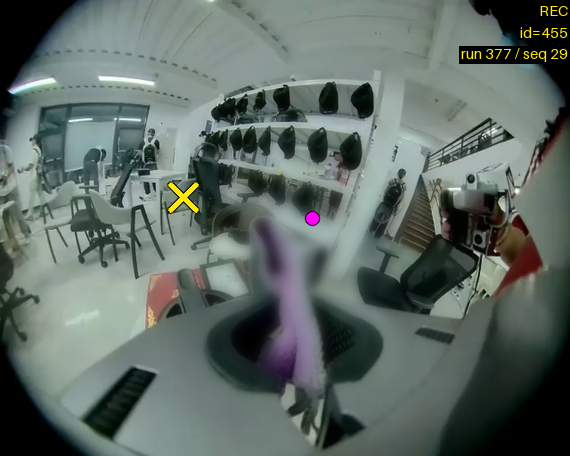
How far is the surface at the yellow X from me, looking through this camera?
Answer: approximately 1.22 m
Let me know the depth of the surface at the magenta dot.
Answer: approximately 1.45 m
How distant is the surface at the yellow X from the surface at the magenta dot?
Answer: approximately 1.44 m
